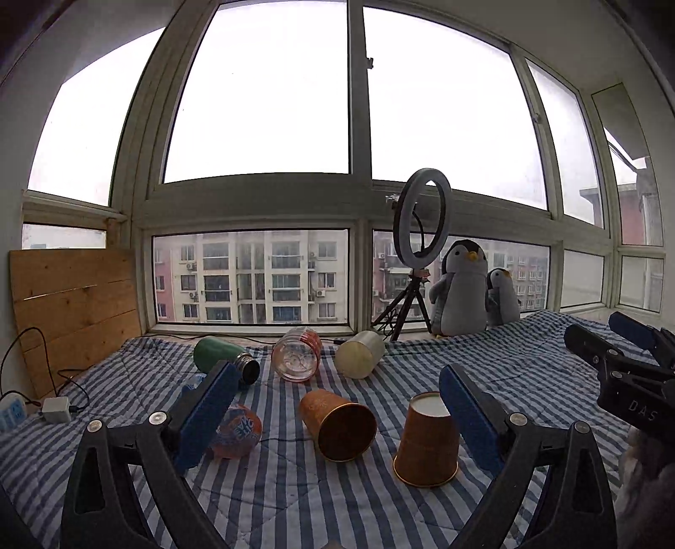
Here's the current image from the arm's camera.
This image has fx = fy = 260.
The point at (488, 442) — depth, in cm? Don't use digits.
six centimetres
Tell me which of the point at (525, 169) and the point at (372, 112) sits nearer to the lens.
the point at (372, 112)
Depth of the point at (539, 270) from the viewer, in cm? Don't use digits.
eighty-eight centimetres
